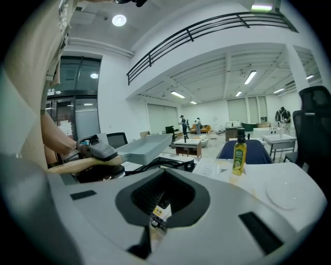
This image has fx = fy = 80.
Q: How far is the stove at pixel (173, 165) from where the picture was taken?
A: I'd say 29.8cm.
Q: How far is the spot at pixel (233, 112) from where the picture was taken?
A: I'd say 412.0cm.
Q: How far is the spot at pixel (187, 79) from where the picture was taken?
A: I'd say 258.2cm.
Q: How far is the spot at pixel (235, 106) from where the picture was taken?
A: I'd say 400.8cm.
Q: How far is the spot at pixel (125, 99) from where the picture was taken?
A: I'd say 304.9cm.
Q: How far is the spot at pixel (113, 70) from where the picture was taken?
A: I'd say 250.4cm.
